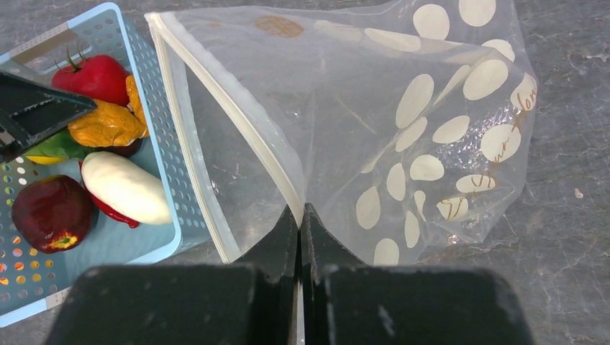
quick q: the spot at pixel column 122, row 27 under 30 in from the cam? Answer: yep
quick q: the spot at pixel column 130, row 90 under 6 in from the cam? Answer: nope
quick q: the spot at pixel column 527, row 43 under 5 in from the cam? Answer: nope
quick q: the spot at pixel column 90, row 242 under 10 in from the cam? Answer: nope
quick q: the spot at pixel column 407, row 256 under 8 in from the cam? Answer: nope
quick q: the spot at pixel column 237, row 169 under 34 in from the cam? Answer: yep
